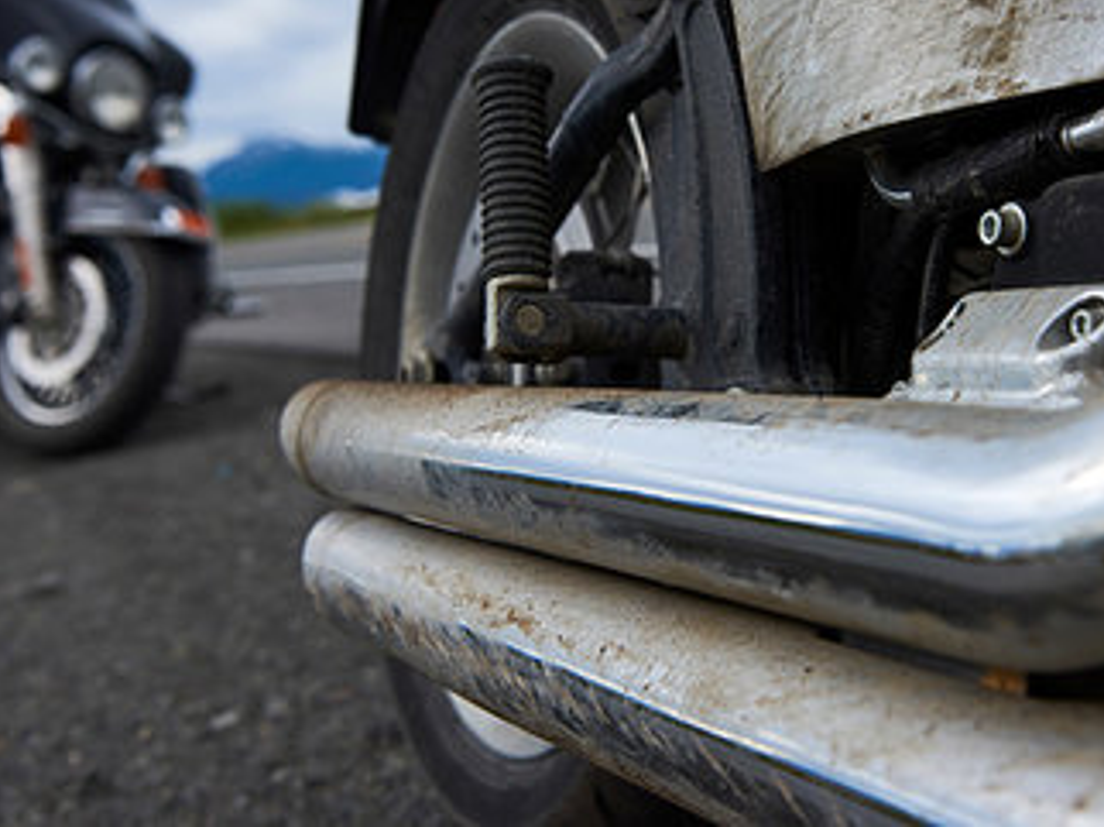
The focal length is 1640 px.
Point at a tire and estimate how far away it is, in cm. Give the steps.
Position in the image: (90, 348)
Opposite edges: (18, 440), (173, 252)
Apparent size = sqrt((173 - 18)**2 + (440 - 252)**2) = 244 px
Real size ~ 60.0 cm
Distance = focal length * real size / apparent size = 1640 * 60.0 / 244 = 403.3 cm
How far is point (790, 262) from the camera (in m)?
1.718
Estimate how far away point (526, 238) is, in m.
1.789
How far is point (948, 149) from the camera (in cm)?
164.3
